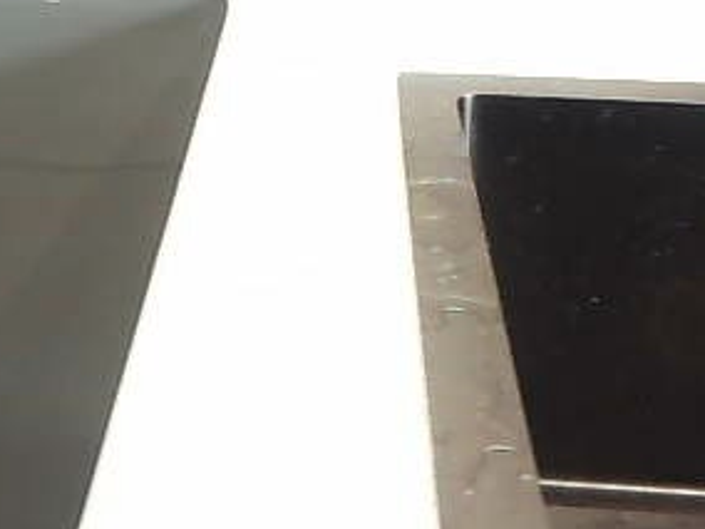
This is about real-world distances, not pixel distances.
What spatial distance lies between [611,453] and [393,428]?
0.300 meters

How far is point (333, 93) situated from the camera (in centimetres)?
49.4

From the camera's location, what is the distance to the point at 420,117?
1.527ft

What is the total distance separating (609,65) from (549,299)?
0.113m

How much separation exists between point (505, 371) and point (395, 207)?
99 mm

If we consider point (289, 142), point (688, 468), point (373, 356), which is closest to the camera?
point (373, 356)

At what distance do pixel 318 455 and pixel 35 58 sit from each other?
16.12 inches

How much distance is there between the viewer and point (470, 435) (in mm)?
296

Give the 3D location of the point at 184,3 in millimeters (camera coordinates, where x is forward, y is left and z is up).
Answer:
(609, 93, 144)

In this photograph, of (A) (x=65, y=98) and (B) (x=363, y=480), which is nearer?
(B) (x=363, y=480)

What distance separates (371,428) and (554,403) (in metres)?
0.275

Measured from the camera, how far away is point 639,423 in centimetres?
56.4

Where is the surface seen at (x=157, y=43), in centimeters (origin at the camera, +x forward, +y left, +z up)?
(62.0, 11.0, 12.4)

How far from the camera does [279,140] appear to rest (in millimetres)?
447

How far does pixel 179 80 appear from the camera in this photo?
2.073 ft

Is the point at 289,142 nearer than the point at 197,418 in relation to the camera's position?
No

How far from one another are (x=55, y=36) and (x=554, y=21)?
274 millimetres

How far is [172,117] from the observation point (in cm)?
64.4

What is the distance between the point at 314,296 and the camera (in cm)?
35.3

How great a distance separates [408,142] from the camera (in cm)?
44.4

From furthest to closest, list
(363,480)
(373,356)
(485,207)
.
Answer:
1. (485,207)
2. (373,356)
3. (363,480)

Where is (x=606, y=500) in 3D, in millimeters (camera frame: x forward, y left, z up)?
(573, -121, -112)

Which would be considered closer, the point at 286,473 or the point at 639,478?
the point at 286,473
